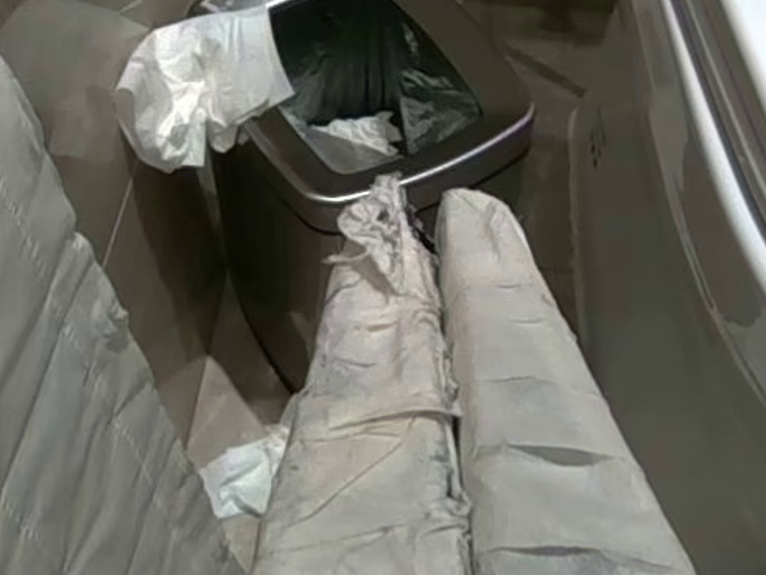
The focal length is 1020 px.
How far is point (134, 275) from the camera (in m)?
0.672
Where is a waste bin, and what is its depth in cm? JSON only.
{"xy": [411, 106], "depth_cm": 75.9}
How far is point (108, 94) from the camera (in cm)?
58.8
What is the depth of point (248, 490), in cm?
80.8
